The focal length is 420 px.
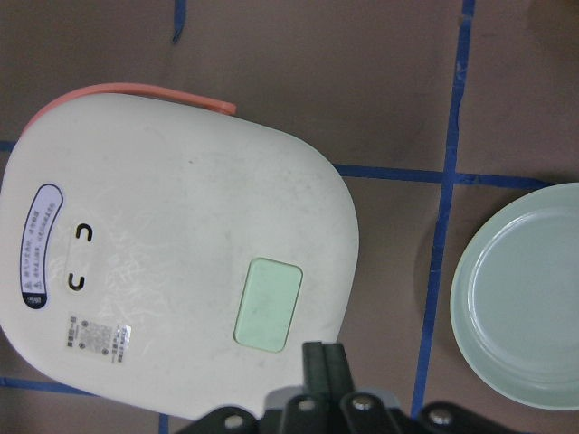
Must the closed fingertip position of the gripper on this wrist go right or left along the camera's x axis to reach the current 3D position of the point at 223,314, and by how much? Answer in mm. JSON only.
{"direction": "left", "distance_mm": 46}

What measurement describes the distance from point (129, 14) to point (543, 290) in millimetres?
439

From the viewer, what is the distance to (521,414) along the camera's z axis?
397mm

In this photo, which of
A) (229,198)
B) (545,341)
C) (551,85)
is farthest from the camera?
(545,341)

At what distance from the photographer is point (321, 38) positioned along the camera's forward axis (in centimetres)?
36.0

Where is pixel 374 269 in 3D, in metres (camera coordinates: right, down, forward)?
(0.073, 0.052, 0.386)

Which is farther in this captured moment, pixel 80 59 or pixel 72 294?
pixel 80 59

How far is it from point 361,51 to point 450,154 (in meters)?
0.12

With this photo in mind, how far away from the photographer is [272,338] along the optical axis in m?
0.20

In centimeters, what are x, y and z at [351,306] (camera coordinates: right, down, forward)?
(5.3, 8.7, 39.3)

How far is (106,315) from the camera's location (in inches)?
8.07

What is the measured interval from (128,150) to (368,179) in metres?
0.23

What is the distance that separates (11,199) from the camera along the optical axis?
0.20 metres

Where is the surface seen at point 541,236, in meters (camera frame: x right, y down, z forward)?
(0.213, 0.019, 0.361)

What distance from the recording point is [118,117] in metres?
0.20

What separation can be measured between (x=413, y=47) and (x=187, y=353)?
30.1 cm

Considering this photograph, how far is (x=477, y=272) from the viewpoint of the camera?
1.199 feet

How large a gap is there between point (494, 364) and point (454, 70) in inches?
10.35

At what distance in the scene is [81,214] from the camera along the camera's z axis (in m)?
0.20

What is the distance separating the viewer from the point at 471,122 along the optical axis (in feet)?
1.19

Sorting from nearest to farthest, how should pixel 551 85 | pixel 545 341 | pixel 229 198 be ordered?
pixel 229 198
pixel 551 85
pixel 545 341

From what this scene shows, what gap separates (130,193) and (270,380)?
0.11 meters

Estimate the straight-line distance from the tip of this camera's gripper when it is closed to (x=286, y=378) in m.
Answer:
0.06

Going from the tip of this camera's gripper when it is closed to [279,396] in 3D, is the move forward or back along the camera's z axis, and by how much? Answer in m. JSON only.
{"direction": "forward", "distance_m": 0.020}

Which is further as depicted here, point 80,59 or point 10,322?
point 80,59

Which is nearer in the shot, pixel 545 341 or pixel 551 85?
pixel 551 85

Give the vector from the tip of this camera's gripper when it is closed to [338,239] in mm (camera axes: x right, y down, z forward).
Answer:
(10, -48, 41)
